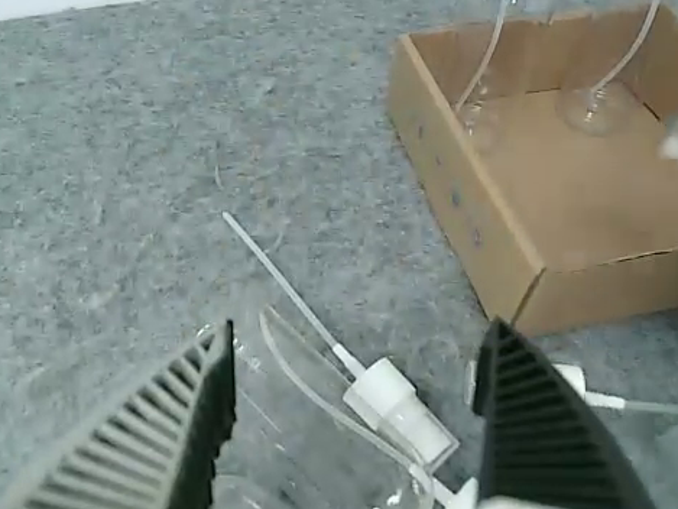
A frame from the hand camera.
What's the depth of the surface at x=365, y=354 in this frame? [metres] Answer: 0.301 metres, roughly.
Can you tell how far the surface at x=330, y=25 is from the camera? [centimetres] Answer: Approximately 43.7 centimetres.
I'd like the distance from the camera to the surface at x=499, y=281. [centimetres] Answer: Its depth is about 29.6 centimetres.
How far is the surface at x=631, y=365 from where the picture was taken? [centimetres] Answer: Estimated at 30.2 centimetres.
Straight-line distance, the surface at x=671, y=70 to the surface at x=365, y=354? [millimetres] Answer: 259 millimetres or so.
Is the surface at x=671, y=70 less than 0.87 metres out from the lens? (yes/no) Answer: yes
